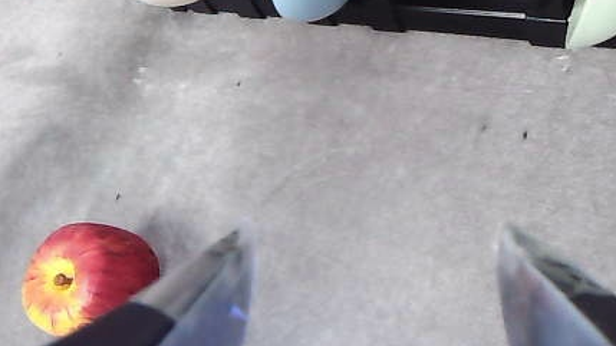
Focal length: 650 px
Which direction in the picture, left or right, would the apple travel if it were pushed directly toward the gripper?
Answer:
right
Judged from the camera's view, is the sentence 'the apple is not on the gripper's right' true or false?
Answer:
true
